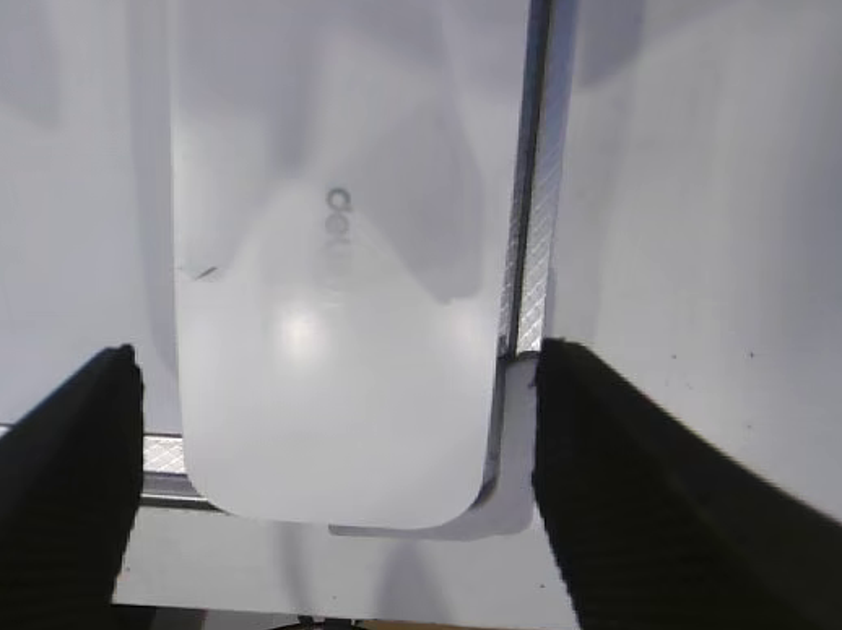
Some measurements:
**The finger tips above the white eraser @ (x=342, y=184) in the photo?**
No.

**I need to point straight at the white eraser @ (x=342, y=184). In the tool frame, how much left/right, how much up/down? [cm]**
The gripper should go 0.2 cm to the right and 2.2 cm up.

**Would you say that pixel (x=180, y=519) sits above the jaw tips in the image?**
No.

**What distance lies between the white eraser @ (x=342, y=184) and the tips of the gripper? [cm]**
3.8 cm away.

